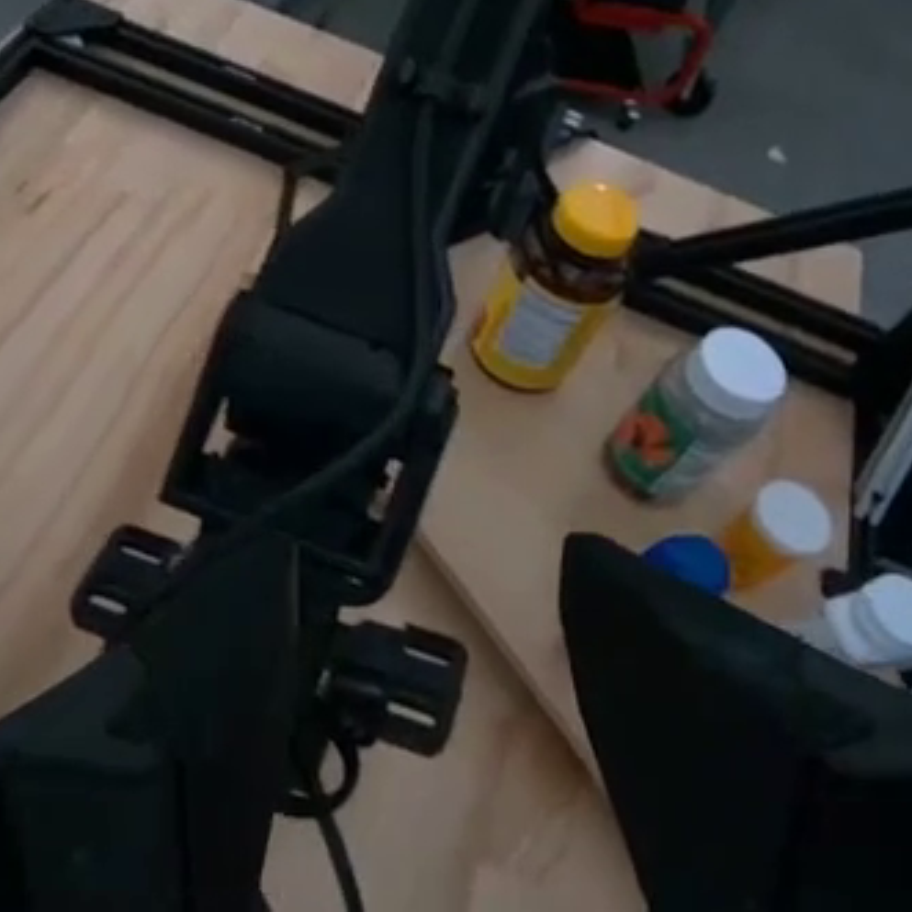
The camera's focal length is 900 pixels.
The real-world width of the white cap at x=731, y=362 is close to 5.2 cm.
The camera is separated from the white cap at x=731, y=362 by 47.9 cm.
